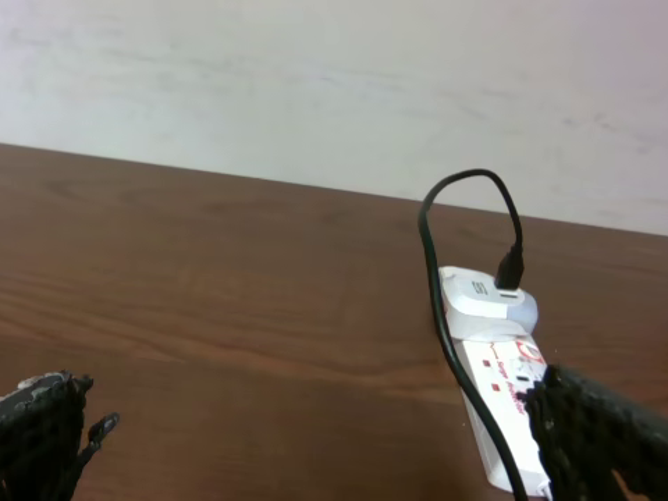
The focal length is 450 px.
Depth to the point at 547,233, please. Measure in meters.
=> roughly 0.598 m
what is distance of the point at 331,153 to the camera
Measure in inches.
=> roughly 23.8 in
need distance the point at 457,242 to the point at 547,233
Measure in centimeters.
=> roughly 15.1 cm
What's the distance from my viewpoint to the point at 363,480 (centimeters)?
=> roughly 26.1 cm
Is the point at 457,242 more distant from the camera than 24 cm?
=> yes
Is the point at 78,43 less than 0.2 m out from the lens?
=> no
